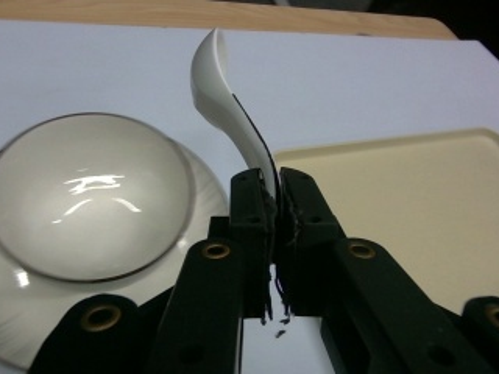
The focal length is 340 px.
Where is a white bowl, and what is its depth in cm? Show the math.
Pixel: (89, 189)
Edges: (88, 114), (88, 279)
Size in the image = 279 - 114 = 165 px
Physical size ≈ 10.7 cm
Distance from the camera = focal length * physical size / size in the image = 340 * 10.7 / 165 = 22.0 cm
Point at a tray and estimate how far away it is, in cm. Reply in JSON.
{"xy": [437, 194], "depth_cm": 37.3}
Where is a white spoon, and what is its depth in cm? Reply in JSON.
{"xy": [219, 108], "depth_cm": 12.0}
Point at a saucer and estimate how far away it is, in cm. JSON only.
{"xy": [8, 304], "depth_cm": 19.9}
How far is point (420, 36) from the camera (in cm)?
61.9
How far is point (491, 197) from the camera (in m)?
0.40
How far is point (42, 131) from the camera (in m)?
0.21
